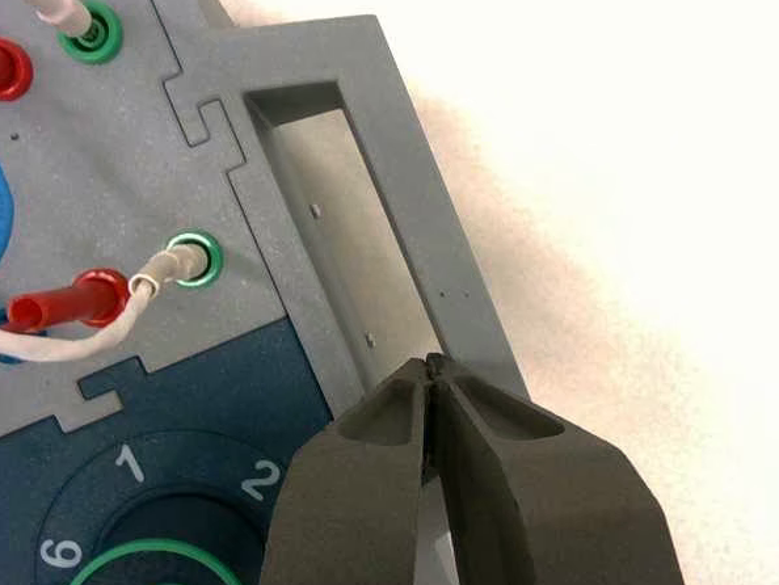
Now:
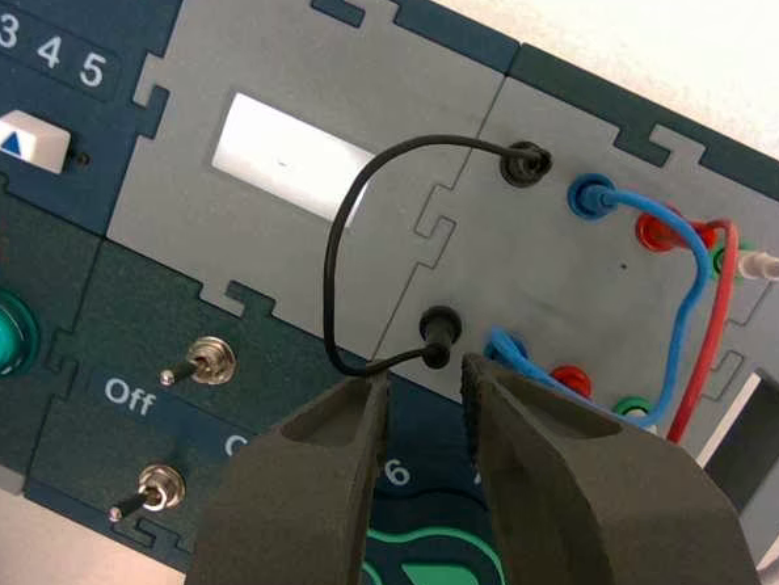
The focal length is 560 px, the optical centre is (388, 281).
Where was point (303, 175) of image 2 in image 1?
out of view
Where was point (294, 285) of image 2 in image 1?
out of view
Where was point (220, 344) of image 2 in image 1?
out of view
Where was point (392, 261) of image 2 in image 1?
out of view
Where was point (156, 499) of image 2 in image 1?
out of view
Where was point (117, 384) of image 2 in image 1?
out of view
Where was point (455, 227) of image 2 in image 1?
out of view
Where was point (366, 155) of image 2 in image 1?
out of view
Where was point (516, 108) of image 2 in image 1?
out of view
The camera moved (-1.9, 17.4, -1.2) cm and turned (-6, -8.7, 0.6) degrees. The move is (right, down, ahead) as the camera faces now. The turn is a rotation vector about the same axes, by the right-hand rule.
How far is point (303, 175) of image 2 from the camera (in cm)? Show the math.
In image 1: out of view, so can't triangulate
Estimated depth ≈ 18.0 cm
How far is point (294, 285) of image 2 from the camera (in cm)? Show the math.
In image 1: out of view, so can't triangulate
Estimated depth ≈ 18.6 cm
